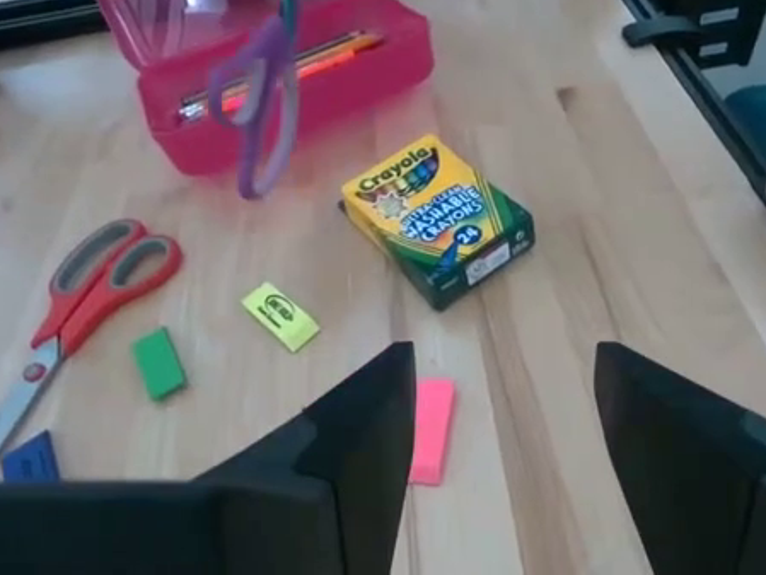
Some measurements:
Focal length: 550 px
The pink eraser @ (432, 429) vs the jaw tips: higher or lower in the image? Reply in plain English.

The pink eraser @ (432, 429) is lower in the image.

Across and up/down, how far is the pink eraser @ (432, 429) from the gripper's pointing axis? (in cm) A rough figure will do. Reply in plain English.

To center the pink eraser @ (432, 429) on the tool axis, the gripper moves 2 cm to the left and 10 cm down.

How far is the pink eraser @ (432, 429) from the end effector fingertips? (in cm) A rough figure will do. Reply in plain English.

Straight-line range from the fingertips to the pink eraser @ (432, 429): 16 cm.

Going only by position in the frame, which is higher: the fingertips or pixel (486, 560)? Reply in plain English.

The fingertips are higher in the frame.

